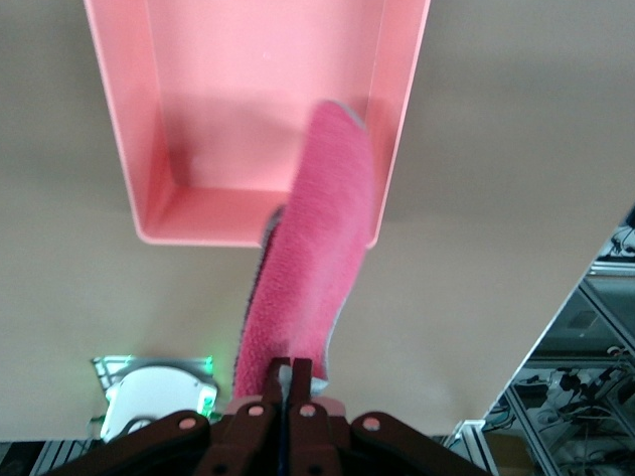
Looking through the camera, the cloth at pixel <312, 258> is about 0.195 metres away.
Along the camera's viewing axis, the bin at pixel <257, 213> is 0.439 metres out.
The spot at pixel <37, 72> appears at a camera distance of 0.383 metres.
The spot at pixel <450, 86> is at a depth of 0.414 metres.
The image puts the spot at pixel <170, 385> at a depth of 0.645 metres.
The image puts the spot at pixel <607, 200> at a depth of 0.517 metres.
Between the spot at pixel <358, 345> and the spot at pixel <129, 94>, the one closer to the camera is the spot at pixel <129, 94>.
